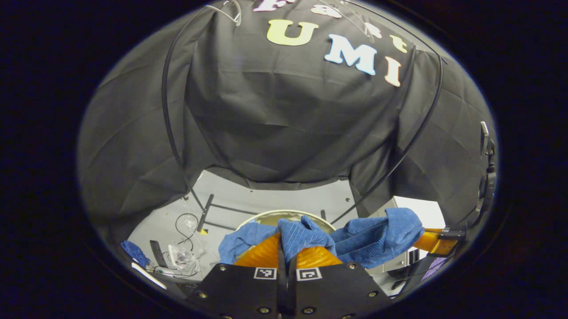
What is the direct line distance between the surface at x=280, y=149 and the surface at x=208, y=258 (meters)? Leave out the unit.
1.08
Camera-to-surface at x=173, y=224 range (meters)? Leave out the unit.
0.79
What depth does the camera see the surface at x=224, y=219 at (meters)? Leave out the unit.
0.95
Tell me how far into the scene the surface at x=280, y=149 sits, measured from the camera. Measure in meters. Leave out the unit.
1.01
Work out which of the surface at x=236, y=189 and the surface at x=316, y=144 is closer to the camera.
surface at x=316, y=144
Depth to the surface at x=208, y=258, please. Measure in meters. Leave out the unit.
0.67
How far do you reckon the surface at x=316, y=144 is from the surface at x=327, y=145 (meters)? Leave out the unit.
0.09
